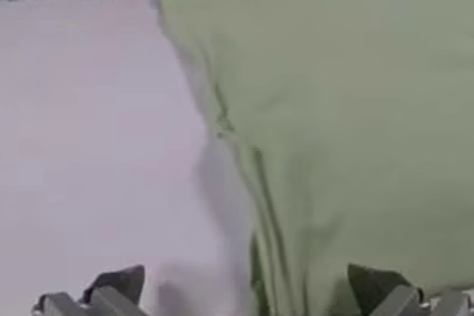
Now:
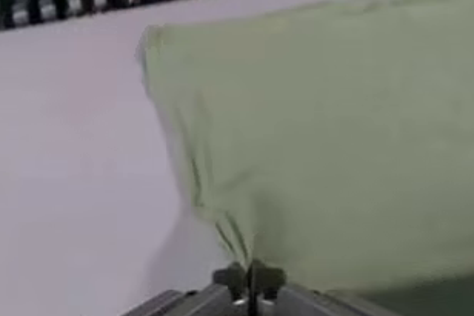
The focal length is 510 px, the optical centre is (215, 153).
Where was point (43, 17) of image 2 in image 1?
hidden
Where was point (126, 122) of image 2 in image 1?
[87, 111]
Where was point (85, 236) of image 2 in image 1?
[12, 255]
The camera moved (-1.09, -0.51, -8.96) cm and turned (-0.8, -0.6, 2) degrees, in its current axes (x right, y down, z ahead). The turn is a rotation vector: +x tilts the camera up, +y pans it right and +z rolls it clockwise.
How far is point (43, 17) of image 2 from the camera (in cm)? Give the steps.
Same point in image 1: hidden, so can't triangulate
Estimated depth ≈ 134.7 cm
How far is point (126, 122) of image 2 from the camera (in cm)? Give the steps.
Same point in image 1: (87, 111)
Lens distortion: small
Corrected for the turn = (87, 111) rotated by (0.8, 0.6, -2) degrees = (91, 108)
Shift in x = 91 - 126 = -35 px
Pixels from centre = 91 - 215 = -124 px
Depth = (focal length * move right - pixels from centre * move ahead) / shift = (510 * (-1.09) - (-124) * (-8.96)) / (-35) = (-555.9 - 1111.04) / (-35) = -1666.94 / (-35) = 47.6 cm
